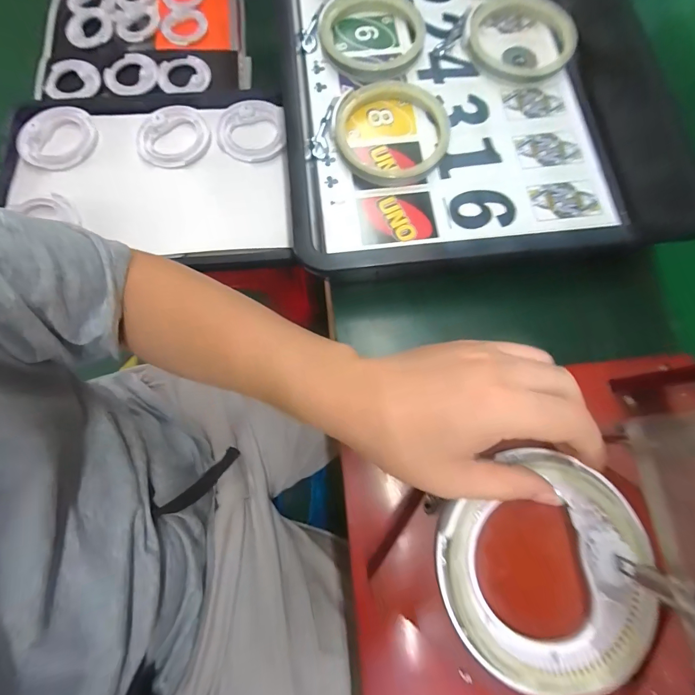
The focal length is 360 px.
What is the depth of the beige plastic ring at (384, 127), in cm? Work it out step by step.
Opposite edges: (331, 131), (450, 131)
Real size ≈ 13.2 cm
Size in pixels = 450 − 331 = 119 px
Distance from the camera = focal length × real size ÷ size in pixels = 360 × 13.2 ÷ 119 = 39.9 cm
